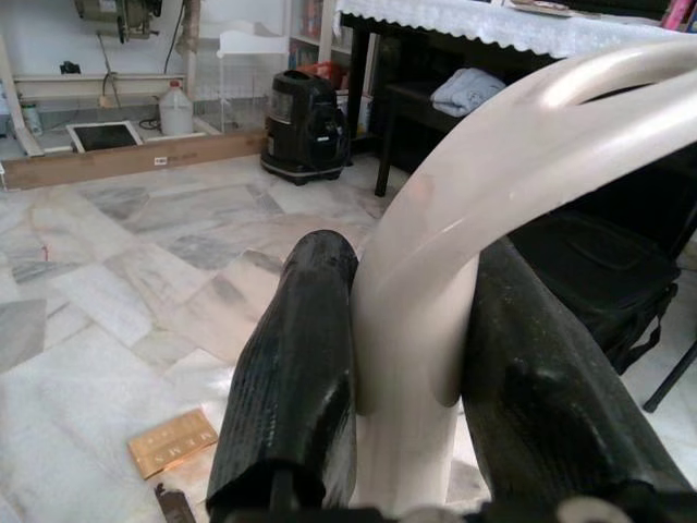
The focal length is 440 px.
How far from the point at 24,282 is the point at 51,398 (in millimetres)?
404

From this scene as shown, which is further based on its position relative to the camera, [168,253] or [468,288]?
[168,253]

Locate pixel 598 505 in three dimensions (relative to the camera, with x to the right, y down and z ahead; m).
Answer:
(0.042, 0.043, 0.075)

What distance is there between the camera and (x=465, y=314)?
0.066m

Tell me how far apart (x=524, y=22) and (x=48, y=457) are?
5.003ft

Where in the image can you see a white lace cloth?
(490,21)

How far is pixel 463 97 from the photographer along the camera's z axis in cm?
136.8

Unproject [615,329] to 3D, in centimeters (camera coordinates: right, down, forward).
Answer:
(61.5, 17.8, 101.0)

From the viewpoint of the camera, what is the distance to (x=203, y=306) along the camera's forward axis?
3.674ft

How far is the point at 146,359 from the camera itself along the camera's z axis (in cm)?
95.3

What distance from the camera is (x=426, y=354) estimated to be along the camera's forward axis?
0.225 feet

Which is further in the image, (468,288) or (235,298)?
(235,298)

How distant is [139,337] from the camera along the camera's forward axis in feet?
3.289

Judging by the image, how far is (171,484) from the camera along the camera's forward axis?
741 millimetres

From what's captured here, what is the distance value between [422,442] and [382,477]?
0.039ft

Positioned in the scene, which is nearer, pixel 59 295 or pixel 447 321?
pixel 447 321

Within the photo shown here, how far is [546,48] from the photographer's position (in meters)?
1.228

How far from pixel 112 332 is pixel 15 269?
382mm
